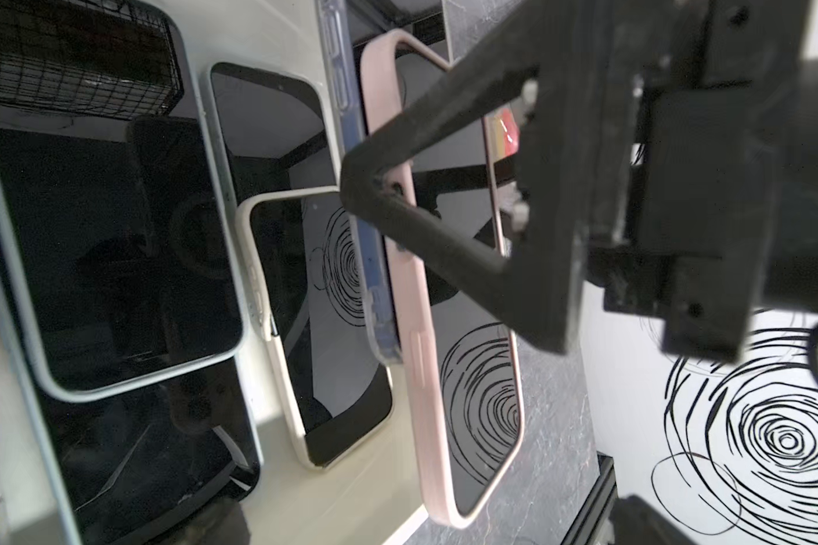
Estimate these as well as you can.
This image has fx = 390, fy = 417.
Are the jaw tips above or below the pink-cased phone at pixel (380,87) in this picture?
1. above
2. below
2. below
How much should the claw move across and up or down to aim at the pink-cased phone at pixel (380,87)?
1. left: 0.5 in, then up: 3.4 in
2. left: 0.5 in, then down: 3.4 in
1. left: 0.5 in, then up: 3.4 in
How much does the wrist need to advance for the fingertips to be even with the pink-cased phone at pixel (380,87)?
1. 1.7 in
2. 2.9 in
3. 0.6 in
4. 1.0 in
2. 2.9 in
